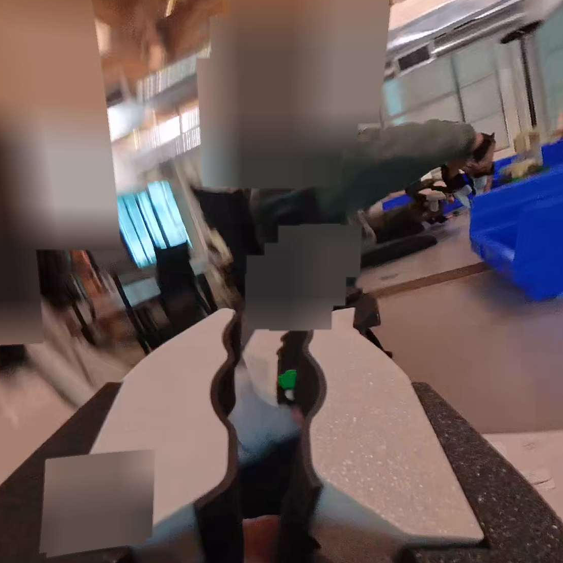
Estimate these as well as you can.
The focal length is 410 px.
Find the distance between the spot at 196,241 and the camera.
approx. 487.2 centimeters
Tell me how far into the scene the spot at 562,453 sits, measured from the camera.
approx. 22.8 centimeters
In this picture, how far from the camera is the spot at 165,258?
approx. 288.7 centimeters
Now find how far the spot at 139,42 is from the spot at 132,403.
approx. 551.2 centimeters
Which of the spot at 349,507 and the spot at 139,42 is at the front, depth-wise?
the spot at 349,507
Checking: how far is the spot at 349,507 from the spot at 196,241?
approx. 493.5 centimeters
